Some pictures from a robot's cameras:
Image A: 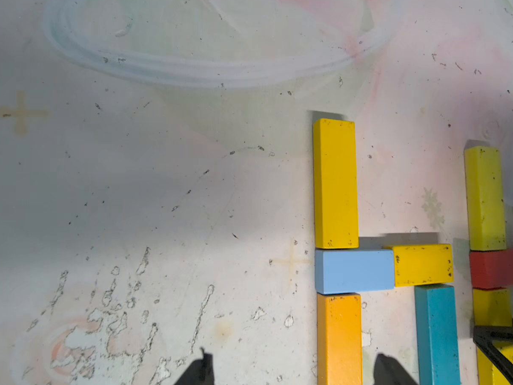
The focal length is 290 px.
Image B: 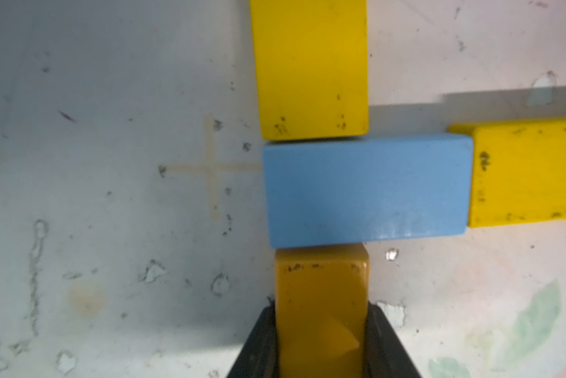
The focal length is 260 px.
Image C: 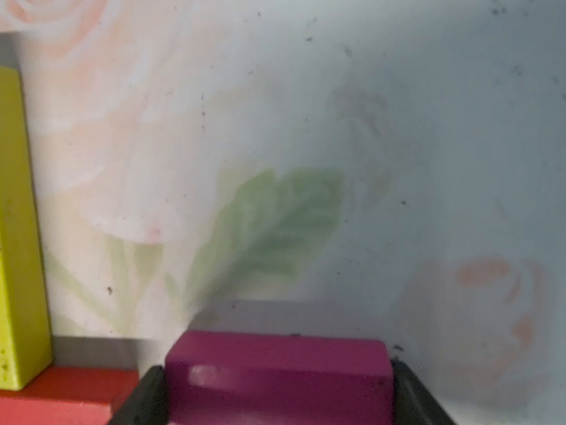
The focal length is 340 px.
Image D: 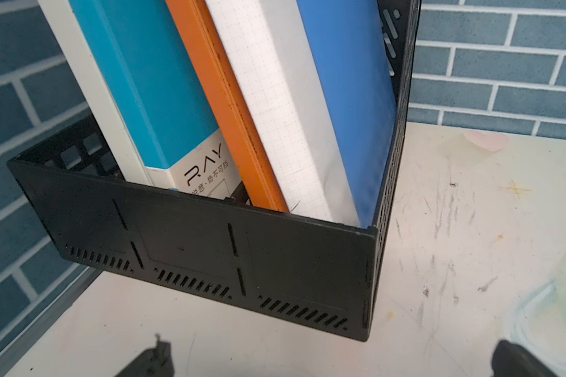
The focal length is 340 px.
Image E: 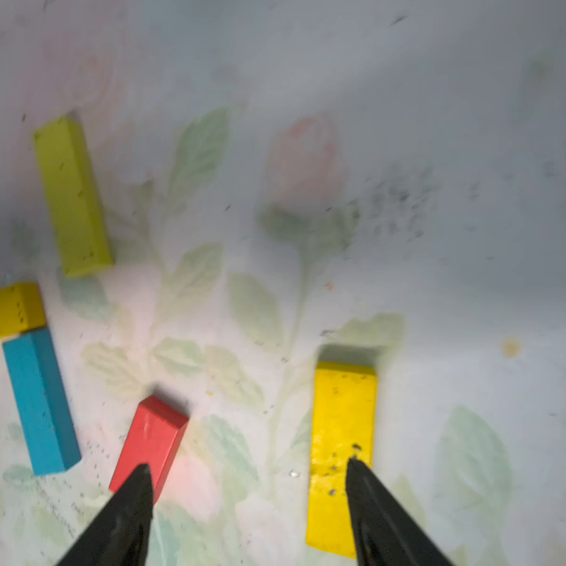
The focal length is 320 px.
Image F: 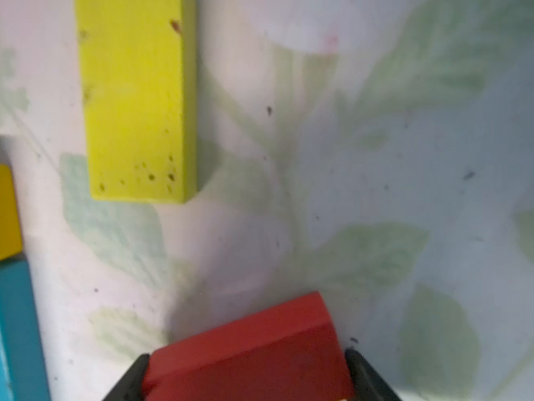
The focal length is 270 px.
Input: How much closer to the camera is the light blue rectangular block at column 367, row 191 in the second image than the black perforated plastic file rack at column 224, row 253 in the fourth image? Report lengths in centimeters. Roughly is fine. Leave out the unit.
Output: 15
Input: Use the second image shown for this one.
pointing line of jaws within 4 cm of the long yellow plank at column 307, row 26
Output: no
